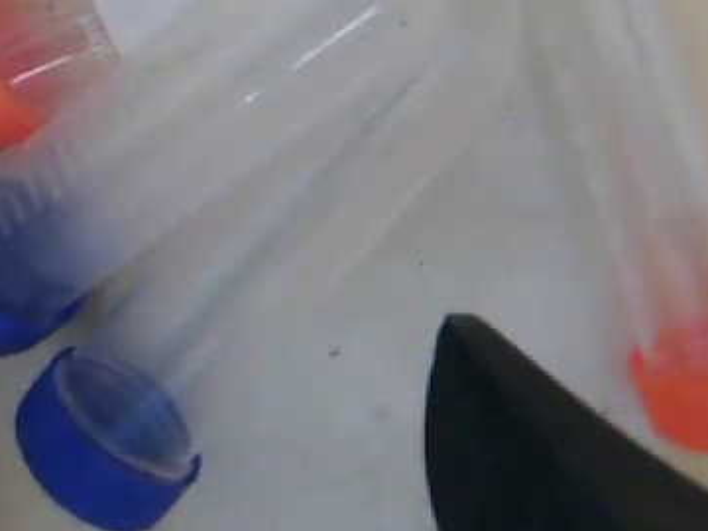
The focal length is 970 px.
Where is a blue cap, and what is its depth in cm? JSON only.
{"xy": [97, 486], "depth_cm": 16.9}
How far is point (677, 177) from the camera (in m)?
0.171
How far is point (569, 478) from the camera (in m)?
0.082
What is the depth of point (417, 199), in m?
0.178
